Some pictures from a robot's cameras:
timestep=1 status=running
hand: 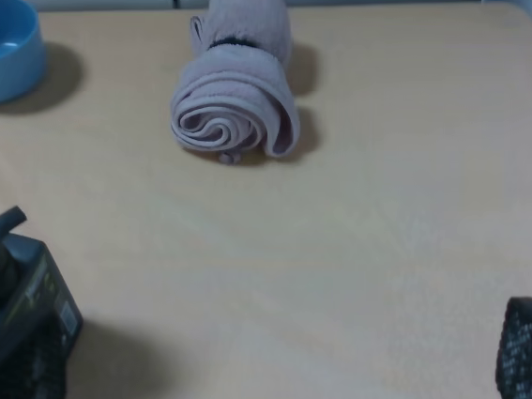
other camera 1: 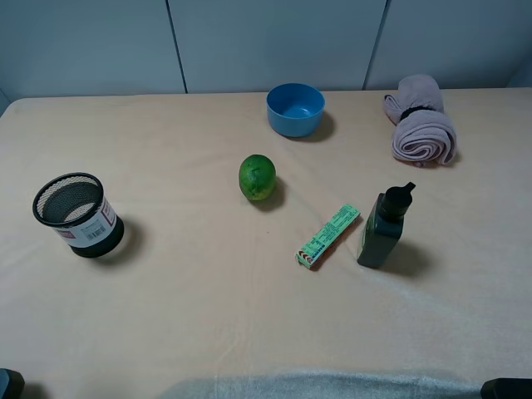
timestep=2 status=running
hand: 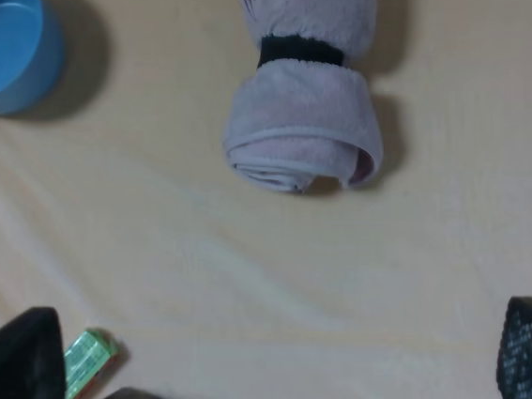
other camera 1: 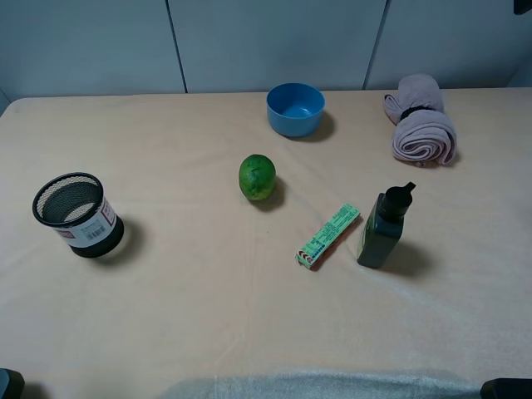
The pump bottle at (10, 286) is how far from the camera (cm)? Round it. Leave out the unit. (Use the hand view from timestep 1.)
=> 31
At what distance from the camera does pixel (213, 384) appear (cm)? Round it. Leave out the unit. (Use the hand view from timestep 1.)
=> 39
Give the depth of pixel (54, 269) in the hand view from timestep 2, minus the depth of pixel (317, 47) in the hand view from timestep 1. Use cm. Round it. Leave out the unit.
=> -17
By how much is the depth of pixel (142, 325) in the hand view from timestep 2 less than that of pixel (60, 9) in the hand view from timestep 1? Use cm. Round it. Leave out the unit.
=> 23
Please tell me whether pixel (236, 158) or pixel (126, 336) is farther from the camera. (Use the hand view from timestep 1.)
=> pixel (236, 158)
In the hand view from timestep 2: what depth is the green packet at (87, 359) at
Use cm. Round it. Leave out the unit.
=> 42
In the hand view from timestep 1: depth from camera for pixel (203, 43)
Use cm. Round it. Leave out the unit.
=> 54
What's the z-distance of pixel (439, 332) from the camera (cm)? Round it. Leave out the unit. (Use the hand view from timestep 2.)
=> 41
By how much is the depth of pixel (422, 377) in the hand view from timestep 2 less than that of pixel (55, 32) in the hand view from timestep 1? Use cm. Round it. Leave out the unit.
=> 20
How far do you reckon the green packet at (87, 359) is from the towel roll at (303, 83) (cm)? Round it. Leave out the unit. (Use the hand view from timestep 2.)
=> 25
